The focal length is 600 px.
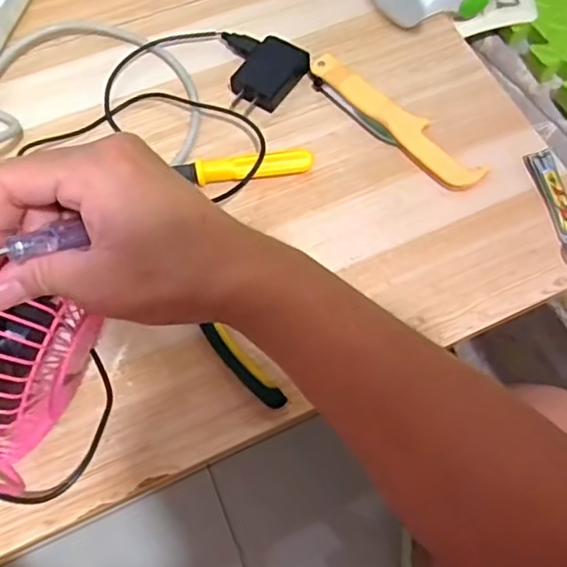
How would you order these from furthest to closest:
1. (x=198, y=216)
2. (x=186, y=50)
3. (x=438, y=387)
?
(x=186, y=50), (x=438, y=387), (x=198, y=216)

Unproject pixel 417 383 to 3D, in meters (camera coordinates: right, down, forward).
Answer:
(0.057, 0.042, 0.255)

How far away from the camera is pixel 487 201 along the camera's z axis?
418 millimetres

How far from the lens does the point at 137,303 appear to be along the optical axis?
233mm

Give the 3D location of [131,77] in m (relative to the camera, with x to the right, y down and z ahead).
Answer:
(-0.123, -0.166, 0.475)

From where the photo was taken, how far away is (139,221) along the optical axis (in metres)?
0.223

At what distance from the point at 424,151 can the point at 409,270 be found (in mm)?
95

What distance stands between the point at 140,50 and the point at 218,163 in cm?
14.2

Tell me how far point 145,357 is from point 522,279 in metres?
0.249

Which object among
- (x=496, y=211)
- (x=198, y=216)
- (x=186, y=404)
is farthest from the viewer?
(x=496, y=211)

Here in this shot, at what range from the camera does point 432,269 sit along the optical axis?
0.395 m

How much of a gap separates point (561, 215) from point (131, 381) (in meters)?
0.306

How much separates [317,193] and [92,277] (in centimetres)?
22.8

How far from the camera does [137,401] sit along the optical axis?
0.370 m

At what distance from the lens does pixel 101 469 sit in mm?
355

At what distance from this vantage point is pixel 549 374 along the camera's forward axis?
0.600 metres

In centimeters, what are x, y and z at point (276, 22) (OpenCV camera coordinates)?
(-0.6, -22.2, 49.4)

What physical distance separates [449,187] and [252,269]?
23.2cm

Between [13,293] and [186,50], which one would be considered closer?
[13,293]

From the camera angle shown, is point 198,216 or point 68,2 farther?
point 68,2

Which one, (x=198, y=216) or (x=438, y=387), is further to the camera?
(x=438, y=387)

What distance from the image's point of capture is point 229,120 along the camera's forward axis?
0.445m

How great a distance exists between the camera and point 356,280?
40.1 cm
